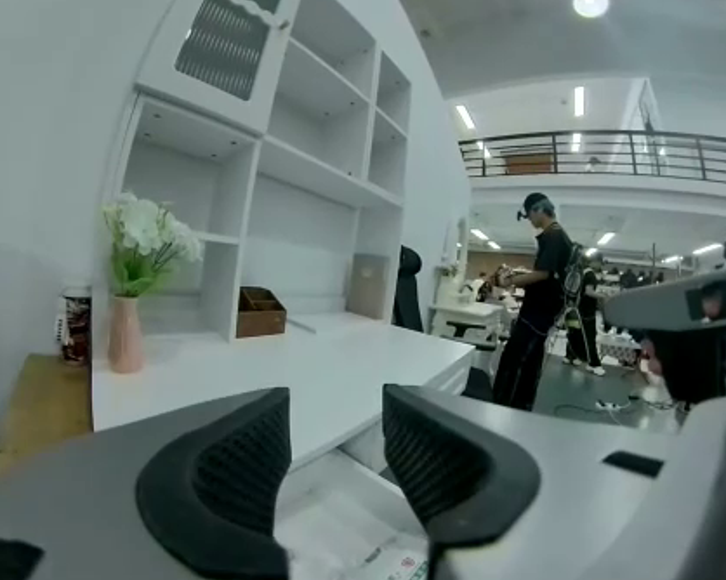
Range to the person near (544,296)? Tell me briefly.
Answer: Roughly 1.65 metres.
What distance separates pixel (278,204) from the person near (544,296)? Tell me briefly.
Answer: Around 1.78 metres.
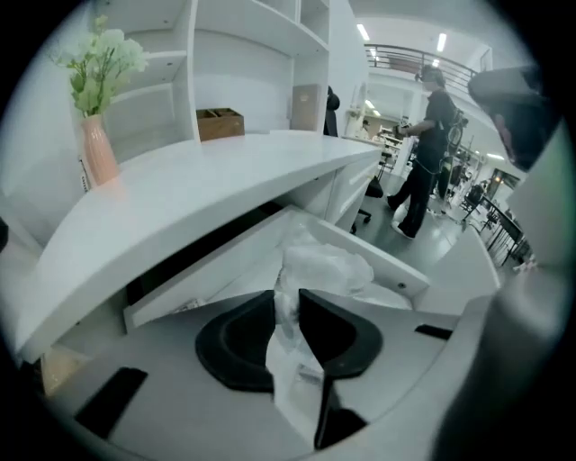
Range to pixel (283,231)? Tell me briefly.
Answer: Roughly 0.29 metres.
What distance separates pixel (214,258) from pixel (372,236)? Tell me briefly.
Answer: Around 1.30 metres.
